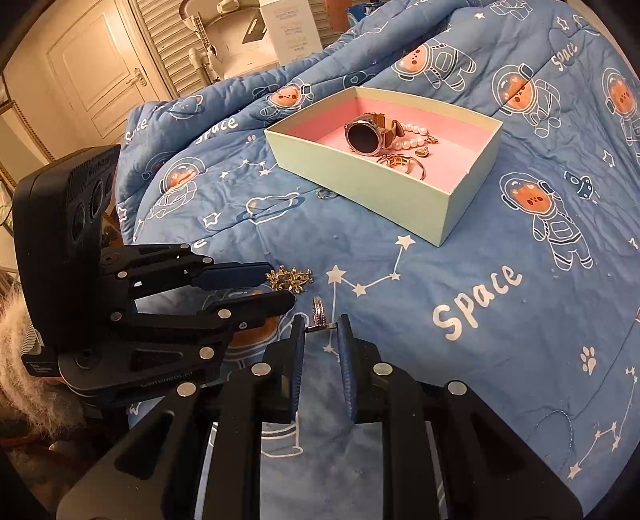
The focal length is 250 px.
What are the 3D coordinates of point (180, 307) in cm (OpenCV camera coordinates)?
(-11.1, 3.9, 17.1)

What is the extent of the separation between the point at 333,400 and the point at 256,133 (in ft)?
1.129

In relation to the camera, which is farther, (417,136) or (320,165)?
(417,136)

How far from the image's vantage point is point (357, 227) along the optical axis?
0.612 ft

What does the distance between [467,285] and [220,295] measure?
0.572 feet

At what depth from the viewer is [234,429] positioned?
51 mm

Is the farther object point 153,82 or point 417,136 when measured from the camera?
point 153,82

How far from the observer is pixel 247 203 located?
0.234m

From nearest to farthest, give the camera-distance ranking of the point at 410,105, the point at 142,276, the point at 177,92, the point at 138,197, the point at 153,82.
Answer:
the point at 142,276 < the point at 410,105 < the point at 138,197 < the point at 177,92 < the point at 153,82

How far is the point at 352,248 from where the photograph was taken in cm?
17.7

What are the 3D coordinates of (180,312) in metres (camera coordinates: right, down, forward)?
(-0.109, 0.043, 0.168)

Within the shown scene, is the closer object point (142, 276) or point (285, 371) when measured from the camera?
point (285, 371)

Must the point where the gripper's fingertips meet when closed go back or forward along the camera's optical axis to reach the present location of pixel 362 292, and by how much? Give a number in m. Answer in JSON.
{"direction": "forward", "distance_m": 0.025}

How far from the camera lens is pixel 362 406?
67mm

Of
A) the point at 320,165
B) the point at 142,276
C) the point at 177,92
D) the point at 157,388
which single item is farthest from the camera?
the point at 177,92

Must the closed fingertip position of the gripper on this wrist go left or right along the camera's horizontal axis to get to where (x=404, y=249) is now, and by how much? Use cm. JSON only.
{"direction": "right", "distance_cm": 5.8}

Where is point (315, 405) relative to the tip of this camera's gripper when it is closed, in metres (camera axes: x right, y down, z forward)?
(-0.003, 0.043, -0.013)

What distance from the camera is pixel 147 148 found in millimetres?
286

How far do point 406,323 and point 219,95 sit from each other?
0.386m

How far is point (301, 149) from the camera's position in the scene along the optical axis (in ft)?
0.670

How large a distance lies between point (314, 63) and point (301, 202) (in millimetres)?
289

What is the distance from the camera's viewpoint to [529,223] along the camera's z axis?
14.6cm

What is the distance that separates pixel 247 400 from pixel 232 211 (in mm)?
202

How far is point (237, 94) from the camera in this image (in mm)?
302

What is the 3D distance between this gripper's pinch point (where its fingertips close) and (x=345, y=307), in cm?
2.7

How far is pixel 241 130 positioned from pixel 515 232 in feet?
1.173

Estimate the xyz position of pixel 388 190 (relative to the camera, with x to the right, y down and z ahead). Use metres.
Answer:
(0.047, -0.046, 0.160)
